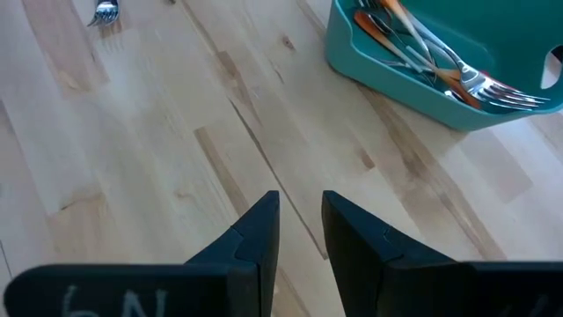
1. To shove the green tray near x=503, y=33 toward the middle of the image, which side of it do you press on, left or right?
Right
2. Gust hitting the silver fork near x=106, y=14 on its outward-facing side: would it move left or right in the photo?
Right
3. To centre the green tray near x=503, y=33, which direction would be counterproductive to pan, right or left?
Left
